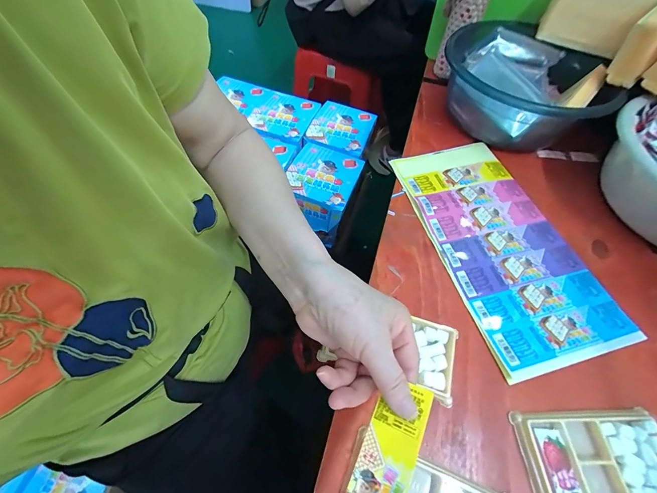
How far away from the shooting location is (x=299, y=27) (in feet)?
3.213

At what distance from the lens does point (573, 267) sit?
369 millimetres

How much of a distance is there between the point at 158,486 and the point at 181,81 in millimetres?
452

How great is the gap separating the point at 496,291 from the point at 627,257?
215mm

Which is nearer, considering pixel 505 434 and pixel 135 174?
pixel 135 174

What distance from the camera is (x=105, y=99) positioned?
0.553 ft

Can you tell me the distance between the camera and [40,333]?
0.169 m

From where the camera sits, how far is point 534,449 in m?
0.260

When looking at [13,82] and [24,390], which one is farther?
[24,390]

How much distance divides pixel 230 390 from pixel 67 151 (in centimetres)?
37.0

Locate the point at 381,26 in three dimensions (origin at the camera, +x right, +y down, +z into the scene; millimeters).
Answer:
(161, -660, 870)

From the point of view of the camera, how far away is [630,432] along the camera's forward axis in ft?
0.879

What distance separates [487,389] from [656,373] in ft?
0.619

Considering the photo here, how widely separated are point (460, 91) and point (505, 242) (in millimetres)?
252

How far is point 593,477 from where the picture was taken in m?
0.257

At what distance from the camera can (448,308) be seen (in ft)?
1.093

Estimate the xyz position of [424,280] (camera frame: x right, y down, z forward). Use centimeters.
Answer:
(11.9, 4.2, 35.6)

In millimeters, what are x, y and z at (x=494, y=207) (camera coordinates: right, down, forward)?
(237, -55, 412)

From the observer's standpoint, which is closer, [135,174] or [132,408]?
[135,174]

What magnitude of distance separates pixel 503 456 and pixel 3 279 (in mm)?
390

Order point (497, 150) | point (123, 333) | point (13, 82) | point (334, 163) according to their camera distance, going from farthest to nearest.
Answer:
1. point (334, 163)
2. point (497, 150)
3. point (123, 333)
4. point (13, 82)

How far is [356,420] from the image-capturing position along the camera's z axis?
27.4cm

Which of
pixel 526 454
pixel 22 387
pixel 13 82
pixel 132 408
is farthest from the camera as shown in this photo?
pixel 132 408
